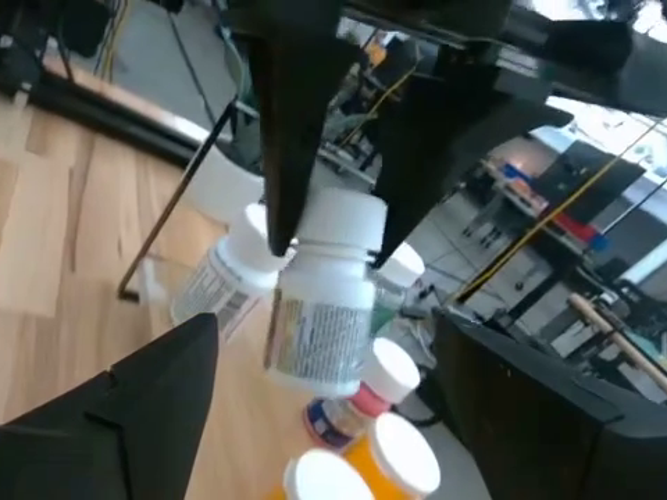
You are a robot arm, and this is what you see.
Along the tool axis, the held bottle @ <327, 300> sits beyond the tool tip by 3.4 cm.
